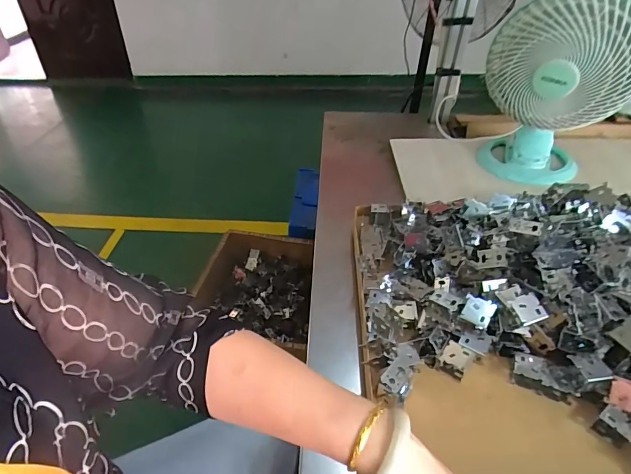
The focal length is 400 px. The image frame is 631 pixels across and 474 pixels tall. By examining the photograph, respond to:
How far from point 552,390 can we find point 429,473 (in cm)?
22.8

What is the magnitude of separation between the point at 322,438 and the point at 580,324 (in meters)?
0.333

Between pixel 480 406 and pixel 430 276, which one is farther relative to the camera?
pixel 430 276

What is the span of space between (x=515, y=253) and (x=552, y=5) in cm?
47.1

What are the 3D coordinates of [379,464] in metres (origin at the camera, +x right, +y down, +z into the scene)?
(0.043, 0.159, 0.281)

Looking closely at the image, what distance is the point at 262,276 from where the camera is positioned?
1310mm

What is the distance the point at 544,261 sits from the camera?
0.491m

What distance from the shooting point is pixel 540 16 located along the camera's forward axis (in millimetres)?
736

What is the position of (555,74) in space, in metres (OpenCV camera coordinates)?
(0.390, -0.265, 0.704)

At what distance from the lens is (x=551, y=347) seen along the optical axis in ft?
1.518

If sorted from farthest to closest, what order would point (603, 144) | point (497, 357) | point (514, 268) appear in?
point (603, 144)
point (514, 268)
point (497, 357)

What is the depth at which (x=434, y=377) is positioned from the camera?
1.533 feet

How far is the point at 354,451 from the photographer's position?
0.285 meters

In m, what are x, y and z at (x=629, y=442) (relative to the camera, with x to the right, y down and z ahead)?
(0.297, 0.197, 0.408)

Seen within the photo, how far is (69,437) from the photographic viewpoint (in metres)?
0.206

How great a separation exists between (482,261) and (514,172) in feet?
1.462

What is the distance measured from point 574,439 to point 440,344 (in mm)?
149

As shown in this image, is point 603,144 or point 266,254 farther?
point 266,254

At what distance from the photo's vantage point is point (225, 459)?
42.7cm

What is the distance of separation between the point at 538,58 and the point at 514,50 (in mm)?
41

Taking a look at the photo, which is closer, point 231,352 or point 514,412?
point 231,352

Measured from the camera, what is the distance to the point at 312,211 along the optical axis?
1.576m

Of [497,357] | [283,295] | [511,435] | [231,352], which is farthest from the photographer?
[283,295]
